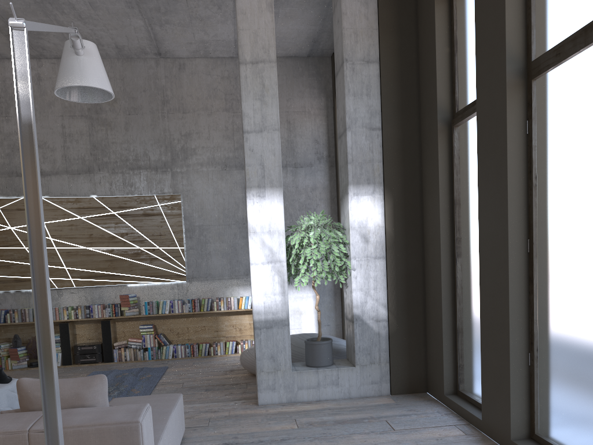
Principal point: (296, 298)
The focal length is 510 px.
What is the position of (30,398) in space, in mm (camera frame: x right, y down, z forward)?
(-1664, 626, 3182)

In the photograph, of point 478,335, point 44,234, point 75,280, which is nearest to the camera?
point 44,234

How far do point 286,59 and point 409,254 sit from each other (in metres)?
4.94

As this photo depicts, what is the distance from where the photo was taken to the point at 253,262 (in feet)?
18.6

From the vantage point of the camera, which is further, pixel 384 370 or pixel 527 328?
pixel 384 370

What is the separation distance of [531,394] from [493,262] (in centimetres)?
112

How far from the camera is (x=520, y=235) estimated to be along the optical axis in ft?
13.1

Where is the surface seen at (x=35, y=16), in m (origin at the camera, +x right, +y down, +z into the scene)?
(-3.59, -3.88, 6.98)

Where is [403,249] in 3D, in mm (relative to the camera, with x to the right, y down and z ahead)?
(1234, -569, 5832)

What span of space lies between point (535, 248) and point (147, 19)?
6280mm

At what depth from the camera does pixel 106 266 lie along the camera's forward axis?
869 cm

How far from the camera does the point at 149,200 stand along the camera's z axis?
874 cm

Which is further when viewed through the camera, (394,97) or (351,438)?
(394,97)

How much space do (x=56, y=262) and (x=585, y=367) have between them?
26.0 feet

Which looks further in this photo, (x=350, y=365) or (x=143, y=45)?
(x=143, y=45)

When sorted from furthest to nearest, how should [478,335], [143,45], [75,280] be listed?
1. [75,280]
2. [143,45]
3. [478,335]

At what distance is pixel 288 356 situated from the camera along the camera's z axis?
5.79m

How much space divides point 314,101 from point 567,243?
6.38m

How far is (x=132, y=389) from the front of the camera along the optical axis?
6.78 metres

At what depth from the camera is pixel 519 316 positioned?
4059 mm

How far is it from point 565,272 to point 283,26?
19.7ft

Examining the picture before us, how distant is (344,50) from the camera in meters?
5.59

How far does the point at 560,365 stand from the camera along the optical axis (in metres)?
3.76
